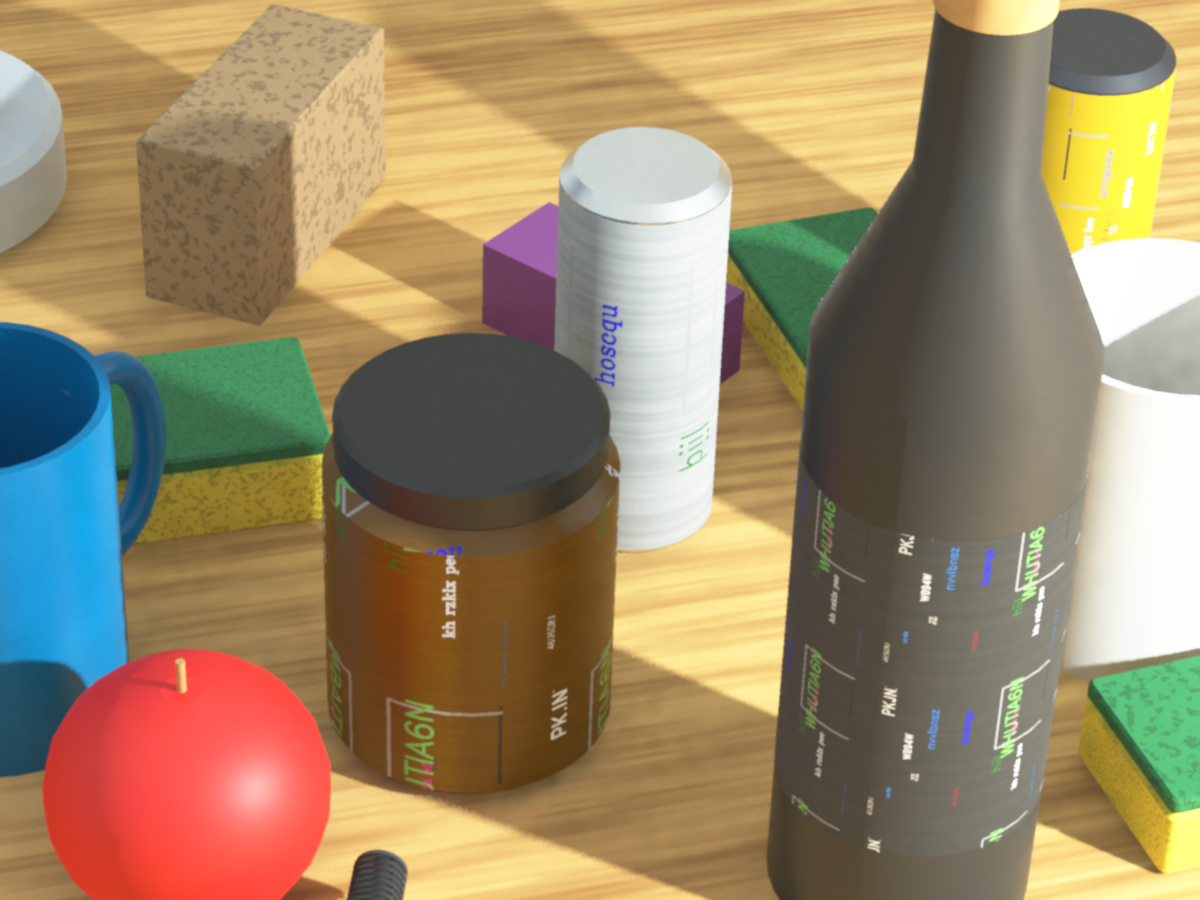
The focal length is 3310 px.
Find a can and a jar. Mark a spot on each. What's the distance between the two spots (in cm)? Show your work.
Can: pixel (648, 315), depth ≈ 101.5 cm
Jar: pixel (470, 562), depth ≈ 92.1 cm
Gap across the image ≈ 8.9 cm
Depth gap = 101.5 - 92.1 = 9.4 cm
Distance = √(gap across the image² + depth gap²) = √(8.9² + 9.4²) = 12.9 cm
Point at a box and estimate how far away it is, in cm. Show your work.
Position in the image: (262, 163)
Opposite edges: (146, 294), (374, 27)
Size in pixels = √((374 - 146)² + (294 - 27)²) = 351 px
Actual size ≈ 13.0 cm
Distance from the camera = focal length × actual size / size in pixels = 3310 × 13.0 / 351 = 122.6 cm
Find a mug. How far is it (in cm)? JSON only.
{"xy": [65, 527], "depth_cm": 94.0}
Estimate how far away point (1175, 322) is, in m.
1.046
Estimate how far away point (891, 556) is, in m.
0.849
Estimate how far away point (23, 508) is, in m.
0.926
